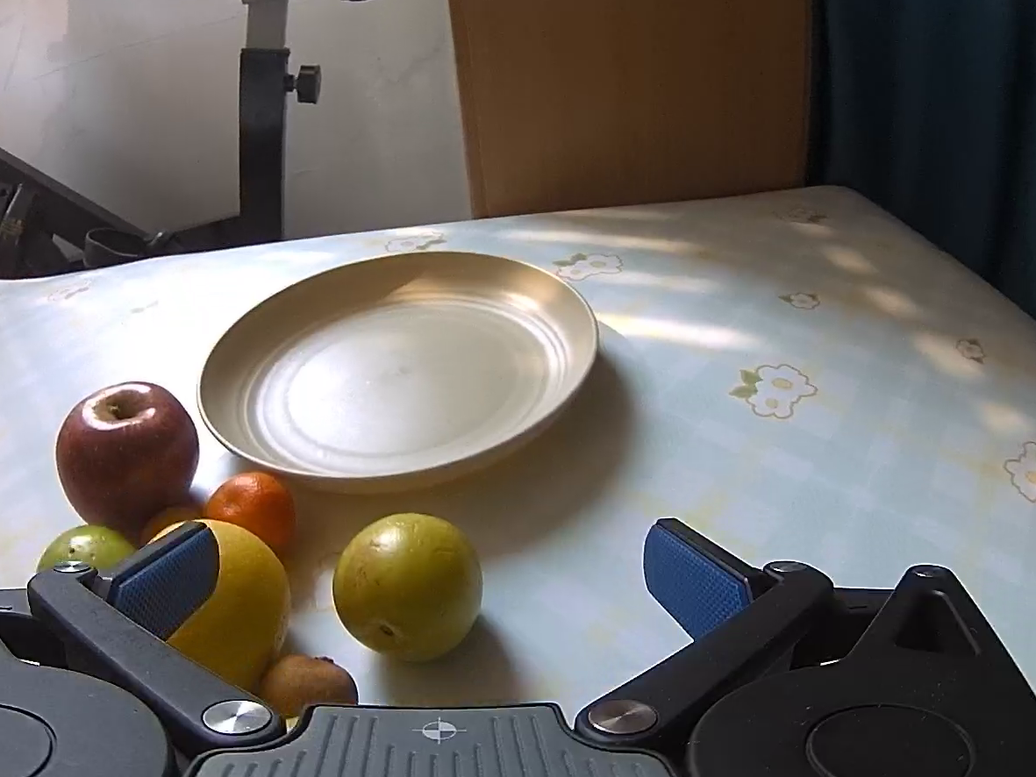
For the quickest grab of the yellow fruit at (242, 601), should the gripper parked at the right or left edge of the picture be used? left
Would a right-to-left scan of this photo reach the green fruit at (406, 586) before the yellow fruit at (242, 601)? yes
